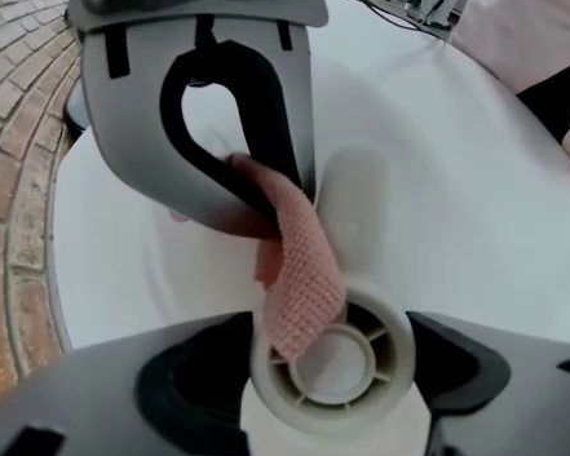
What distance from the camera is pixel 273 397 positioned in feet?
0.227

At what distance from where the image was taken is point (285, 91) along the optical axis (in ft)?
0.248

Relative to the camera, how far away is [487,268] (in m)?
0.086

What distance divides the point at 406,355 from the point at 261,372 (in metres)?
0.060

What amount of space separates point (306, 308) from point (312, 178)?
66mm

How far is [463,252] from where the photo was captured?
94 mm

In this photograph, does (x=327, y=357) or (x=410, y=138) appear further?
(x=410, y=138)

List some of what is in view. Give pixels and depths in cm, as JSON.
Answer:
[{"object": "fan", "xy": [335, 364], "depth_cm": 7.1}]

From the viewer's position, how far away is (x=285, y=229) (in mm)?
71

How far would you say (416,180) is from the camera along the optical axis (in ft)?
0.368

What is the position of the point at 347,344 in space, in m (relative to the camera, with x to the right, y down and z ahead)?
(0.024, 0.048, 0.071)

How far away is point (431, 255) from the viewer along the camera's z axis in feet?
0.327

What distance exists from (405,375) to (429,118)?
0.183m

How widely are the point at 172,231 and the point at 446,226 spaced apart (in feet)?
0.649

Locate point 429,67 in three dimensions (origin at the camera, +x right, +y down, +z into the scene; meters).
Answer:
(0.145, -0.175, 0.132)

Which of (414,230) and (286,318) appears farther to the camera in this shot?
(414,230)

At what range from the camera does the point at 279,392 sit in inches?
2.76

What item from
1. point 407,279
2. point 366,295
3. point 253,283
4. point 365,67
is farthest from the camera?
point 365,67
